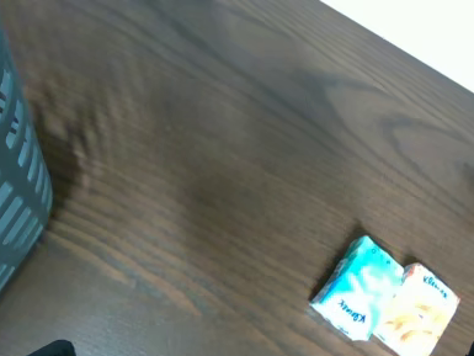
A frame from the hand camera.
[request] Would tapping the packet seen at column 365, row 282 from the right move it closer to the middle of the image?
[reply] Yes.
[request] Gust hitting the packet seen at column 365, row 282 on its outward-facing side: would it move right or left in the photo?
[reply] Left.
